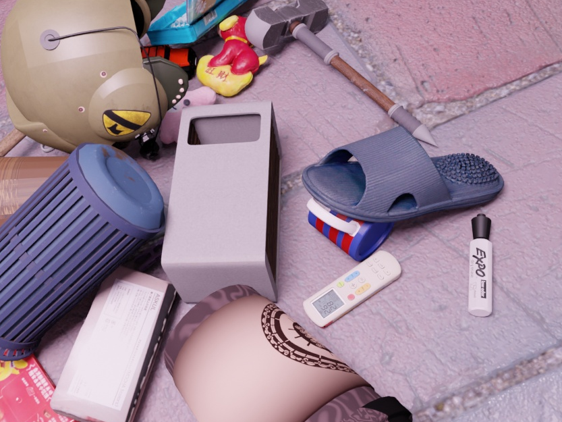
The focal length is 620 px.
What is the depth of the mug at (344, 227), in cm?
73.3
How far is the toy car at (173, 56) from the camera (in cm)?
97.3
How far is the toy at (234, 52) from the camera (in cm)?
94.6
